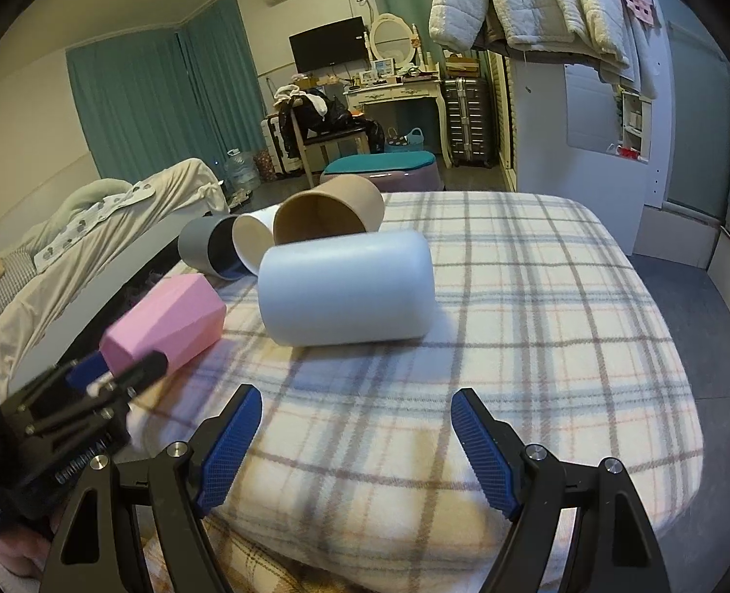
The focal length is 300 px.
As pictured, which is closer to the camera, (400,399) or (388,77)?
(400,399)

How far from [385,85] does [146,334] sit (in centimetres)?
238.2

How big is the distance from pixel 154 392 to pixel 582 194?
1.347m

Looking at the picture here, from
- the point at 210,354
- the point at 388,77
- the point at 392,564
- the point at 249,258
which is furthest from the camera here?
the point at 388,77

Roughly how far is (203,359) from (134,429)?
90mm

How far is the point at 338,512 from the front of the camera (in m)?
0.117

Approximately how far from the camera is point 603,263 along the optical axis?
217 mm

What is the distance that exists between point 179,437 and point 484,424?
19.4 cm

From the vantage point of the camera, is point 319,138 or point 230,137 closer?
point 319,138

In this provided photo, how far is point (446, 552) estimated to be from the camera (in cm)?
9.3

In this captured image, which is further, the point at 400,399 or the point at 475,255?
the point at 475,255

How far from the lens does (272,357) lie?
0.209 metres

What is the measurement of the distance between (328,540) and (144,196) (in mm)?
1647

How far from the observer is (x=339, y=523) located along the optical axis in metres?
0.113

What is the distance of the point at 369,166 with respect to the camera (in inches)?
29.25

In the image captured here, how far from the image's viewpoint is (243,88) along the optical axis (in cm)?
257.8

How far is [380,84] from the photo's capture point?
192.0 cm

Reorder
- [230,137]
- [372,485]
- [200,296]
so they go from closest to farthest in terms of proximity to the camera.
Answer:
[372,485]
[200,296]
[230,137]

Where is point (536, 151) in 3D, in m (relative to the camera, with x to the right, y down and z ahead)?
(0.639, -0.547, 0.888)

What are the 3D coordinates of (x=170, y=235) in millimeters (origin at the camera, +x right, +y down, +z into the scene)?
(-1052, -345, 1355)

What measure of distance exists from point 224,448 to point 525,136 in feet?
3.935

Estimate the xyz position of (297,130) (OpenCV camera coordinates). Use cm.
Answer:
(-41.2, -103.4, 162.0)

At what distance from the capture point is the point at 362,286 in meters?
0.164
